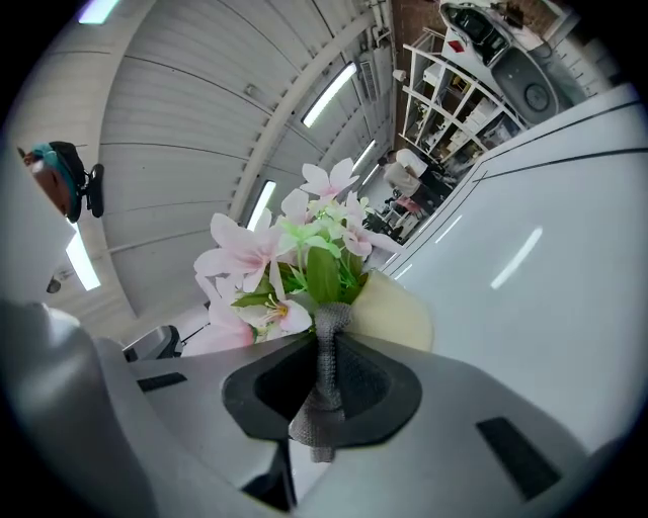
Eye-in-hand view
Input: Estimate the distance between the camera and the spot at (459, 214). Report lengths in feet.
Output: 0.8
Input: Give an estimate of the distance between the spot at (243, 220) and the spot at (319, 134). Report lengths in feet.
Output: 8.0
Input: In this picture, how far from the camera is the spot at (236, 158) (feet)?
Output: 5.9
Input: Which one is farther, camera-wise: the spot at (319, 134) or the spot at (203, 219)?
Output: spot at (319, 134)
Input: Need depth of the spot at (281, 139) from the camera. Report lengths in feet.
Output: 7.1
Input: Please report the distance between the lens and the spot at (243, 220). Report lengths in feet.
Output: 9.6
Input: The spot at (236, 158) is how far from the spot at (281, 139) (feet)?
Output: 2.9
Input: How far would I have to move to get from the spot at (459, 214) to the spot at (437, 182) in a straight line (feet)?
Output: 11.4
